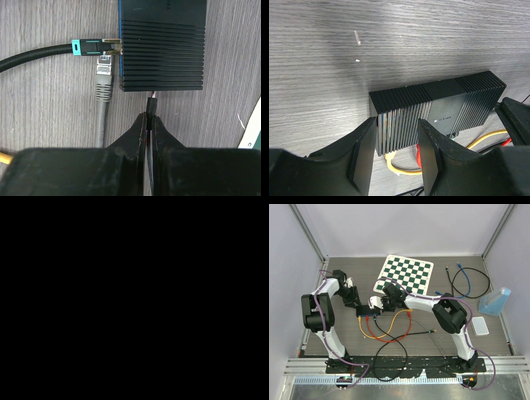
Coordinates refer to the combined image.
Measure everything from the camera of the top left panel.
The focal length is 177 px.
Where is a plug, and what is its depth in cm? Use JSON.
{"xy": [152, 107], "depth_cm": 13.7}
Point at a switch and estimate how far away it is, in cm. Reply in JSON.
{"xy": [162, 45], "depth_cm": 12.9}
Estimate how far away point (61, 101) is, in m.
0.145
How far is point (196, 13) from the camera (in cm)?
13.2
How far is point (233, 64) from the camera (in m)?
0.180
